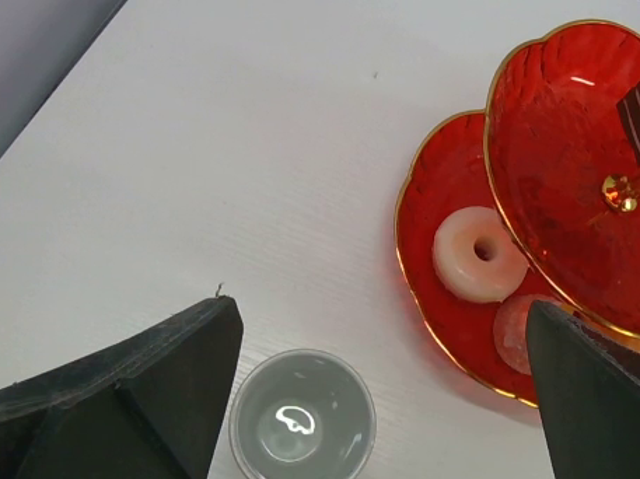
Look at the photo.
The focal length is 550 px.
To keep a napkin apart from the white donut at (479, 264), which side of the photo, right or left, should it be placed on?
left

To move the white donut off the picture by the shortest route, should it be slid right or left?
right

